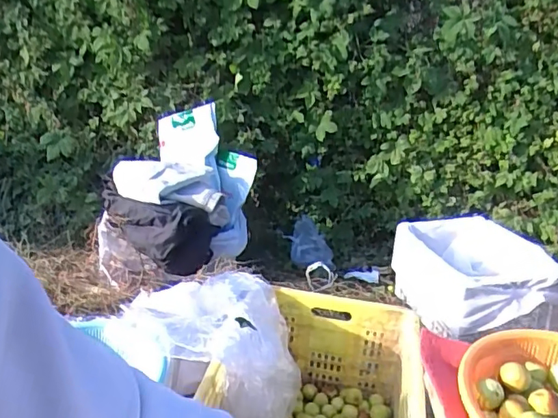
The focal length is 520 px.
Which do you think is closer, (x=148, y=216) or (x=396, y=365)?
(x=396, y=365)

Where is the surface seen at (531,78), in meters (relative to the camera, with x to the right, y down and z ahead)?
(1.101, -0.571, 2.273)

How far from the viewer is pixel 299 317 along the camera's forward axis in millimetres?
1137

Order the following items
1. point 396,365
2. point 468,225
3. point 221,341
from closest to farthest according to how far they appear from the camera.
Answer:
point 221,341
point 396,365
point 468,225

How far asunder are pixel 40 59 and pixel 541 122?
6.499 ft

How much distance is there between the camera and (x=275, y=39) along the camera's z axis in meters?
1.926

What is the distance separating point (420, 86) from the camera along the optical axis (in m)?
2.211

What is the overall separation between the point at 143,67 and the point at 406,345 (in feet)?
4.273

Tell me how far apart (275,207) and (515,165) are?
1.018 metres

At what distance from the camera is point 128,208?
1483mm

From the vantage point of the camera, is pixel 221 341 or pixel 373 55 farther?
pixel 373 55

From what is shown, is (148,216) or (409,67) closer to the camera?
(148,216)

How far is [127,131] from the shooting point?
1936 mm

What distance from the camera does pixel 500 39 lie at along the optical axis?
7.513 feet

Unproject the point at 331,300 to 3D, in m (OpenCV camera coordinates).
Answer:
(0.112, 0.194, 1.101)

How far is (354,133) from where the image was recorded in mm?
2207

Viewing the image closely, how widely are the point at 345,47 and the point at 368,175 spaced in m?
0.539

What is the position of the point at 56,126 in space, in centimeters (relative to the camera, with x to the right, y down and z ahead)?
(-79.7, -29.7, 186.8)

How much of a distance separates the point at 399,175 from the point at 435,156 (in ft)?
0.655

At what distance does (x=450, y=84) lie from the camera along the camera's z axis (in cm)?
226.9

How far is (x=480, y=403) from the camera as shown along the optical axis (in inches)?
23.86

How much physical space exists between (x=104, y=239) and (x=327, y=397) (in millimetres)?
800

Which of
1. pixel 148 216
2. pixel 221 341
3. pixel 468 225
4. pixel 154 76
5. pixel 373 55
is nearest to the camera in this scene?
pixel 221 341
